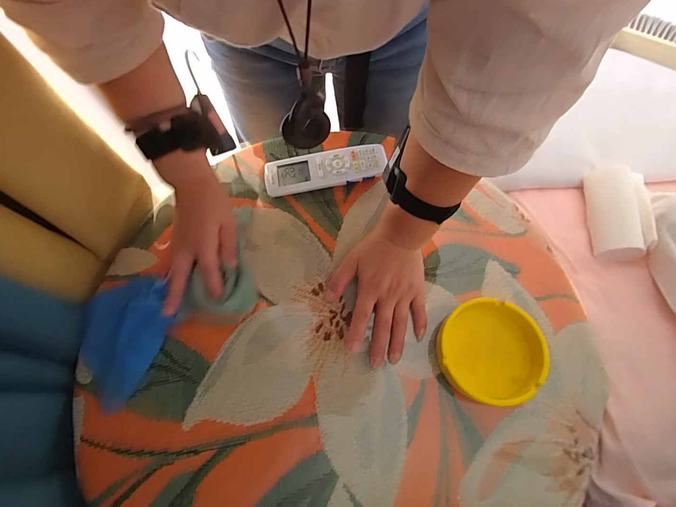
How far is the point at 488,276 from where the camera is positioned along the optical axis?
1.319 ft

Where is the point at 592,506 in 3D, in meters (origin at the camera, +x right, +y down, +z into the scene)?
(0.269, 0.267, 0.347)

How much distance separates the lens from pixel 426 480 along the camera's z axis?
321 mm

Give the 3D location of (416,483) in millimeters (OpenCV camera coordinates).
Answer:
(76, 222, 320)

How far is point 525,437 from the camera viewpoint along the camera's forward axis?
1.090ft

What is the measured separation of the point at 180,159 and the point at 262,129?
20.3cm

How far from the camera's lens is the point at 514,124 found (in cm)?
22.6

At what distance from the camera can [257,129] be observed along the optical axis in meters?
0.524

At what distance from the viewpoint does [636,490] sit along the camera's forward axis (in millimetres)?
336

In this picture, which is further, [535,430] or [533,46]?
[535,430]

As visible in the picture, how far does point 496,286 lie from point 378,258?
5.84 inches

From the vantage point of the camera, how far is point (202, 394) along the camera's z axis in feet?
1.168

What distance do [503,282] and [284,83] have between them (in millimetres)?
420

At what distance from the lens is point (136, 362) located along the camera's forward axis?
0.356 meters

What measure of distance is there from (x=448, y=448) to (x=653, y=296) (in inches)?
13.04

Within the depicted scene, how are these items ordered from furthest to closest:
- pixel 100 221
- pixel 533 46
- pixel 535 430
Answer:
pixel 100 221
pixel 535 430
pixel 533 46

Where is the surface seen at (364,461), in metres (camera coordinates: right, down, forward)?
(0.026, 0.206, 0.329)

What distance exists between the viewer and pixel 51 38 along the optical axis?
0.272 m

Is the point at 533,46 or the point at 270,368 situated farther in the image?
the point at 270,368

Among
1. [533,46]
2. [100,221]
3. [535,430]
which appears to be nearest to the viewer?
[533,46]

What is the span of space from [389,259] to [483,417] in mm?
188

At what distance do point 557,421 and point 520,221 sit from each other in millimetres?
232
